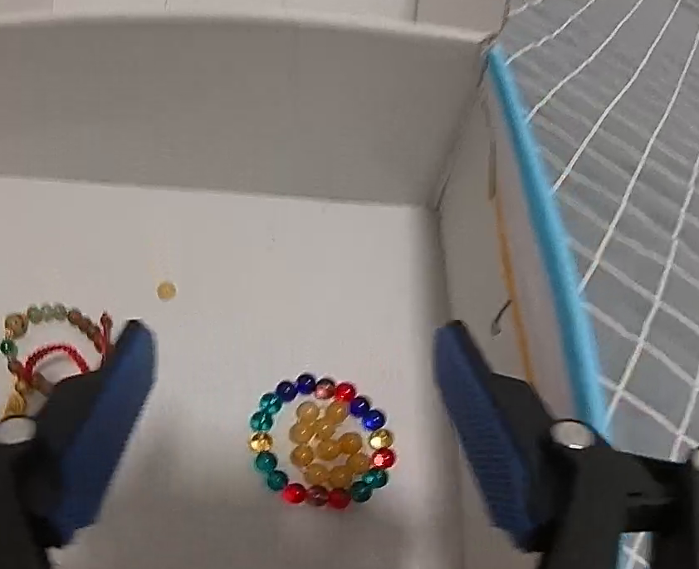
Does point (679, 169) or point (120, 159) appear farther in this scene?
point (679, 169)

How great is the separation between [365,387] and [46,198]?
0.730 feet

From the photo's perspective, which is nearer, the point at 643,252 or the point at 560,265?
the point at 560,265

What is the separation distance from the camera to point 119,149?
0.26 meters

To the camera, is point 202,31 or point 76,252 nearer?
point 202,31

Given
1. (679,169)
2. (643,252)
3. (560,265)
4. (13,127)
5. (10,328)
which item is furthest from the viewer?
(679,169)

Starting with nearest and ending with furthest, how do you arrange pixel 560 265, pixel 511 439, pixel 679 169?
pixel 511 439 < pixel 560 265 < pixel 679 169

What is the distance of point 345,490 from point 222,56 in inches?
8.07

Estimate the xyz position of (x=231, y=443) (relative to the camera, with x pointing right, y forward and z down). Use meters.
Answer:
(-0.052, 0.221, 0.074)

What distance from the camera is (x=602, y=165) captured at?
36.0cm

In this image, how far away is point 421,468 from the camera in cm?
22.6

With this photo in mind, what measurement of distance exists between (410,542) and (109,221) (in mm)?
236

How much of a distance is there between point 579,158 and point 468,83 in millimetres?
182

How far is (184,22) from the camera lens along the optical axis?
198 millimetres

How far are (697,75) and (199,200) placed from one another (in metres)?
0.59

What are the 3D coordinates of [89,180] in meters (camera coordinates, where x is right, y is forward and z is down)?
(-0.162, 0.284, -0.061)

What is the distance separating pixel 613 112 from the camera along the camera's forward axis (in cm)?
40.6

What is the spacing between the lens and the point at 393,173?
0.28m

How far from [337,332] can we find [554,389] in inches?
5.19

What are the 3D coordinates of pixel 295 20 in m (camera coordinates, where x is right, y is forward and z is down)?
(-0.022, 0.201, -0.115)

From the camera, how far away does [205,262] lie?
268 mm

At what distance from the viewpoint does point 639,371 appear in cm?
25.9

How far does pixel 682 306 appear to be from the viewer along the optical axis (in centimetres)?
28.8
